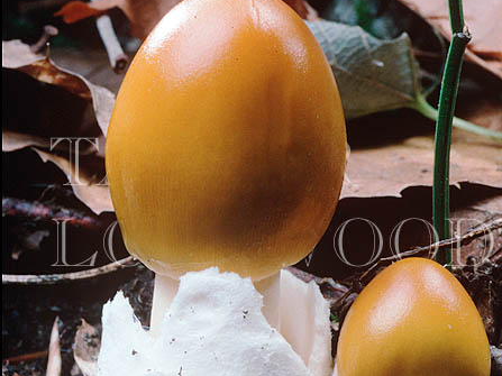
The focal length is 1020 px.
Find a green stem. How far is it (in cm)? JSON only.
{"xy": [446, 143], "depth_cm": 19.0}
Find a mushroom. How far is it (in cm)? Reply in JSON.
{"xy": [225, 144], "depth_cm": 16.3}
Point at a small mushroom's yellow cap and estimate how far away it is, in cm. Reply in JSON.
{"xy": [411, 344], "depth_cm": 16.9}
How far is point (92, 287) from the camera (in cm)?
24.4
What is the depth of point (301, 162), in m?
0.168
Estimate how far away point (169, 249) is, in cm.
17.1
